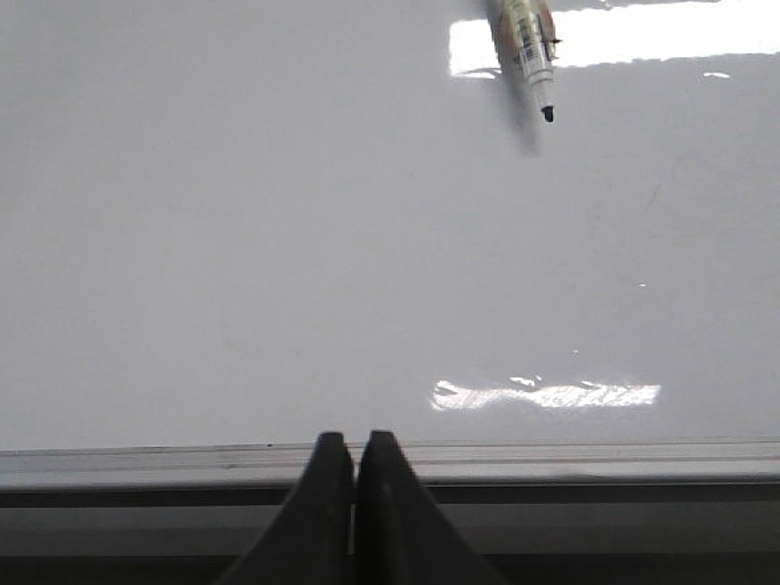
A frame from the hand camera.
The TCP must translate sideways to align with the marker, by 99 mm right.
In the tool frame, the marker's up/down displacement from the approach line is 70 mm up.
